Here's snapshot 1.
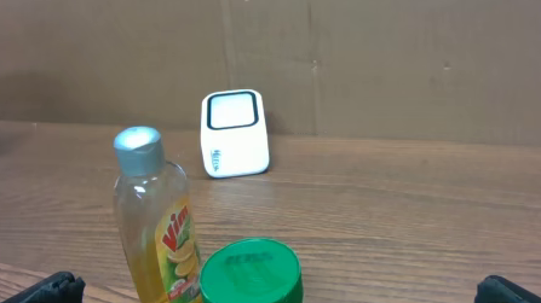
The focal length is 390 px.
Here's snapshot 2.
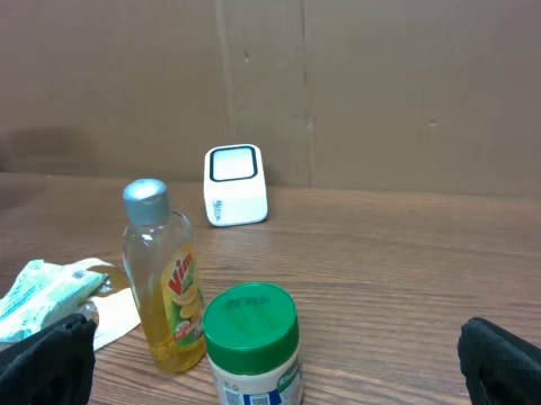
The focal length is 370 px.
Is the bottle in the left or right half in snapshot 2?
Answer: left
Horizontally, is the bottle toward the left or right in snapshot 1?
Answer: left
